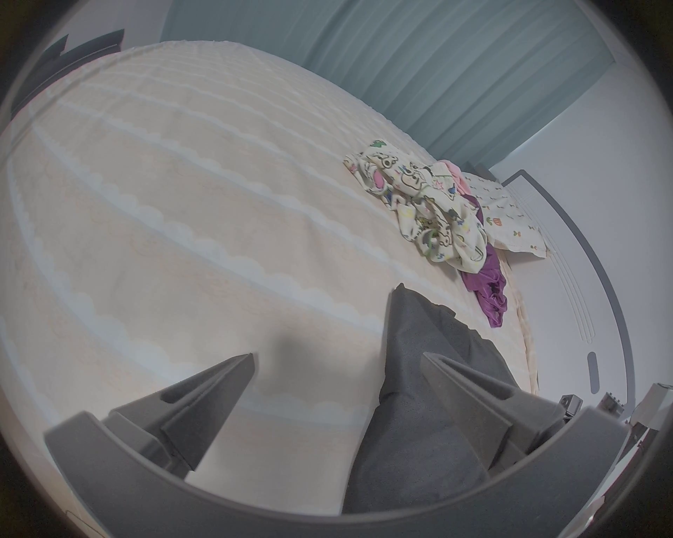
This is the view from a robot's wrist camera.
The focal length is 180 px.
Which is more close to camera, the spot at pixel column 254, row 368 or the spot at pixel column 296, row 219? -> the spot at pixel column 254, row 368
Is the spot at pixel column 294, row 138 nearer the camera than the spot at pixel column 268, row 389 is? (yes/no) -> no
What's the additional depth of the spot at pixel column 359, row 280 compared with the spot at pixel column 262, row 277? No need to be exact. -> about 5 cm
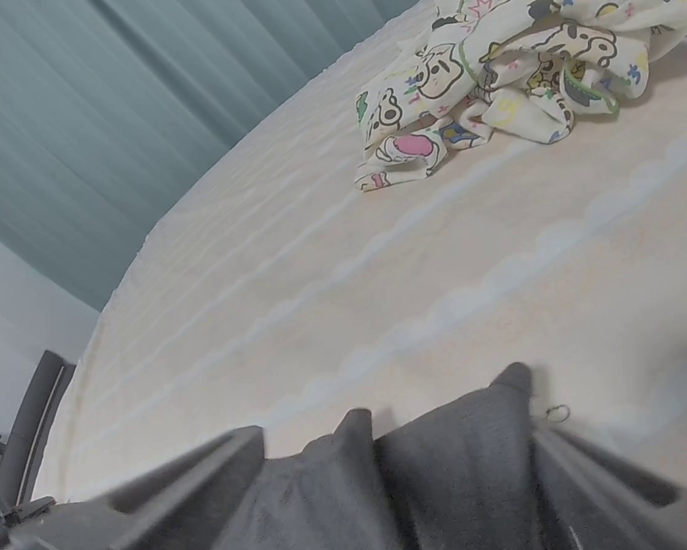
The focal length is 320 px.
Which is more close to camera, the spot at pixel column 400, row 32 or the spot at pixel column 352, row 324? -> the spot at pixel column 352, row 324
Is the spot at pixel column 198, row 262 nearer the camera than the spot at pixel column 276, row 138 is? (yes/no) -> yes
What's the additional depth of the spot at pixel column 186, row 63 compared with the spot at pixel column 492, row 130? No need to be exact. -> about 99 cm
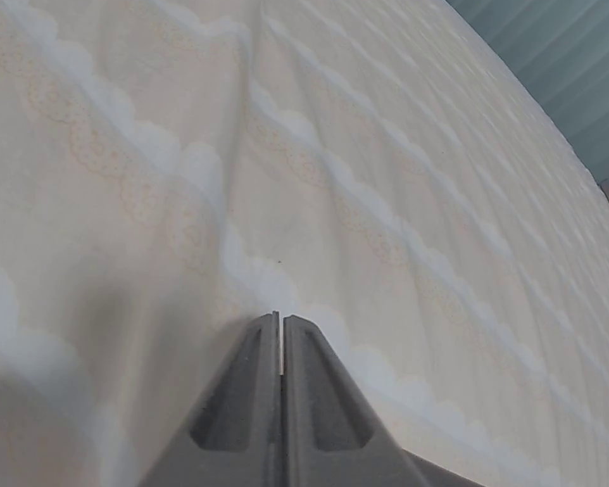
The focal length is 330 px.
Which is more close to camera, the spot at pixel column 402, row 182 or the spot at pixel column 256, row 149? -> the spot at pixel column 256, row 149
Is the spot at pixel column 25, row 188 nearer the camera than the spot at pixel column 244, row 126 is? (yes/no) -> yes
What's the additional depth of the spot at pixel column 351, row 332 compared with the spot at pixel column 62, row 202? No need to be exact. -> about 5 cm
